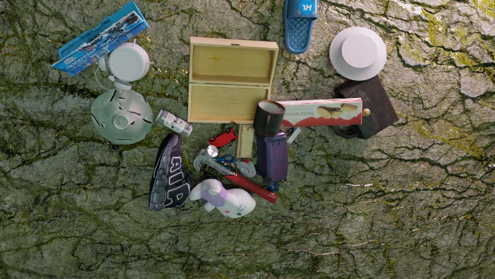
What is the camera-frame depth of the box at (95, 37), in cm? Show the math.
Edge pixels: (54, 68), (140, 11)
Real size parallel to the image plane ≈ 26.4 cm
Size in the image = sqrt((140 - 54)^2 + (68 - 11)^2) = 103 px
Focal length ≈ 350 px
Distance from the camera = focal length * real size / size in the image = 350 * 26.4 / 103 = 89.7 cm
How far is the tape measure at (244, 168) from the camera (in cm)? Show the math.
Edge pixels: (236, 161), (256, 173)
Real size parallel to the image plane ≈ 7.7 cm
Size in the image = sqrt((256 - 236)^2 + (173 - 161)^2) = 23 px
Distance from the camera = focal length * real size / size in the image = 350 * 7.7 / 23 = 117.2 cm
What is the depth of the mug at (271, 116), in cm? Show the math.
Edge pixels: (273, 101), (263, 135)
Real size parallel to the image plane ≈ 10.7 cm
Size in the image = sqrt((273 - 263)^2 + (135 - 101)^2) = 35 px
Distance from the camera = focal length * real size / size in the image = 350 * 10.7 / 35 = 107.0 cm
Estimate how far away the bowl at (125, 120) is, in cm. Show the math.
Edge pixels: (90, 116), (153, 116)
Real size parallel to the image plane ≈ 18.0 cm
Size in the image = 153 - 90 = 63 px
Distance from the camera = focal length * real size / size in the image = 350 * 18.0 / 63 = 100.0 cm
